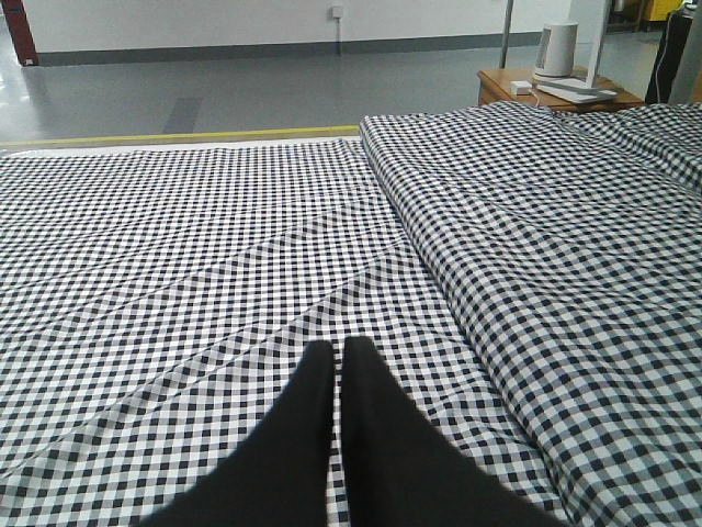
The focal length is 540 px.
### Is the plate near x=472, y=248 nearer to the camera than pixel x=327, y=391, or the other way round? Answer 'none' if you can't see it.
none

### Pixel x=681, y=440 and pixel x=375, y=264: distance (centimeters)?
50.7 cm.

